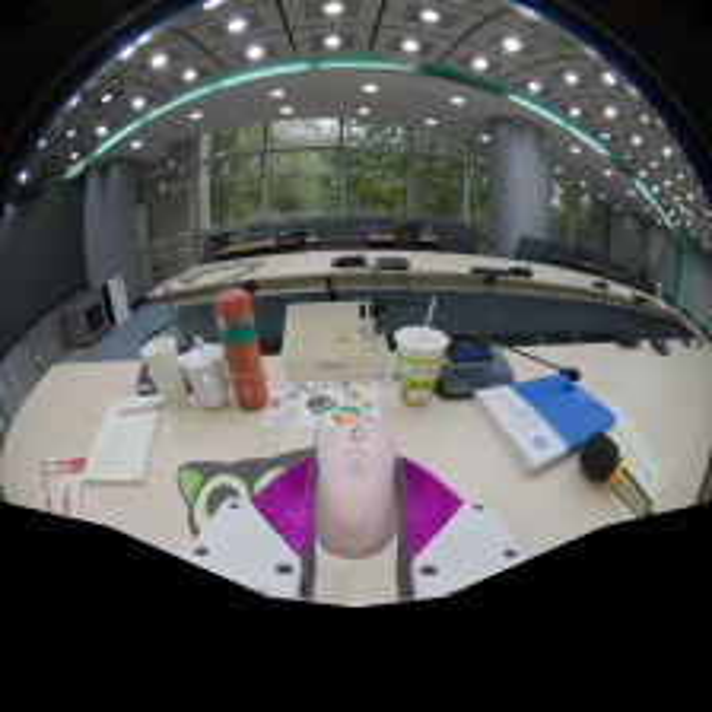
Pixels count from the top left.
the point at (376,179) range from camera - 430.7 cm.
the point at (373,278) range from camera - 157.8 cm.
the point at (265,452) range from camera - 40.5 cm.
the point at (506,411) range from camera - 44.3 cm.
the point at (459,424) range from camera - 45.9 cm.
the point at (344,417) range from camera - 48.2 cm.
